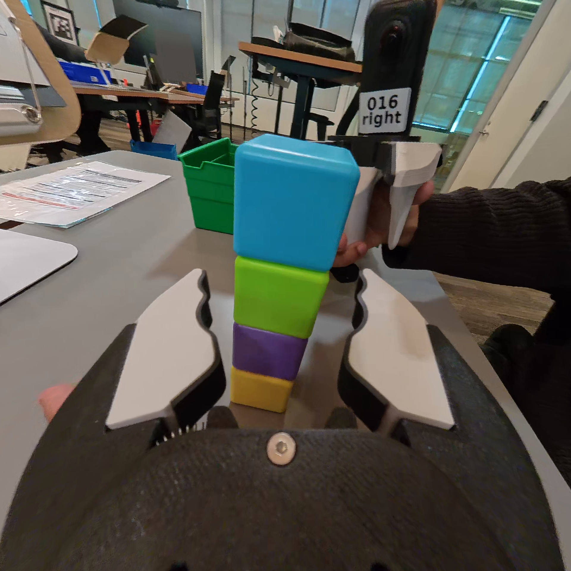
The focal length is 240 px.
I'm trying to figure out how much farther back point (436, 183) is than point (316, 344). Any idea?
approximately 155.5 inches
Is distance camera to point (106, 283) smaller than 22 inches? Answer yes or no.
yes
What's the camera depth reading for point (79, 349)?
approximately 7.6 inches
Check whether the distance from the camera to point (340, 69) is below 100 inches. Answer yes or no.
yes
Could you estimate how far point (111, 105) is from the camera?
approximately 74.0 inches
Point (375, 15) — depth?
approximately 6.5 inches
